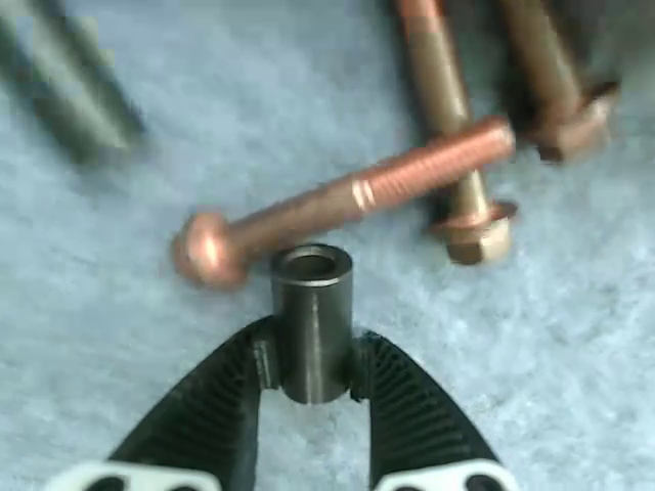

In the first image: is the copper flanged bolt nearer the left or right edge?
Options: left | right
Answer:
right
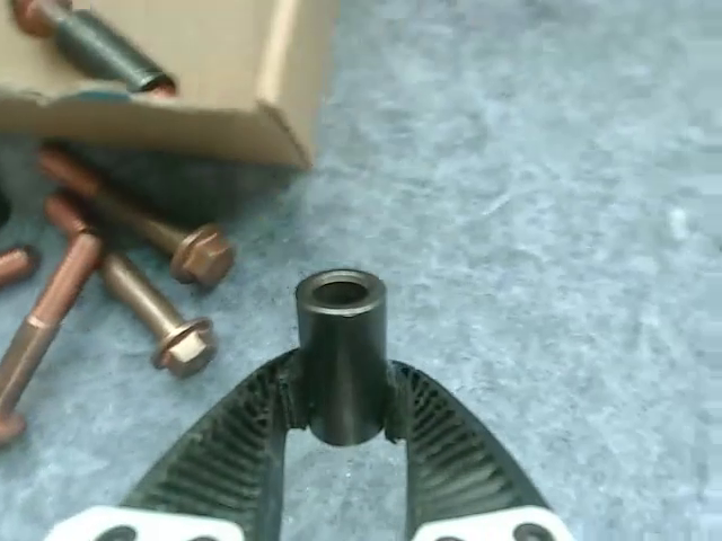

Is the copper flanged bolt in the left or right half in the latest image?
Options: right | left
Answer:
left
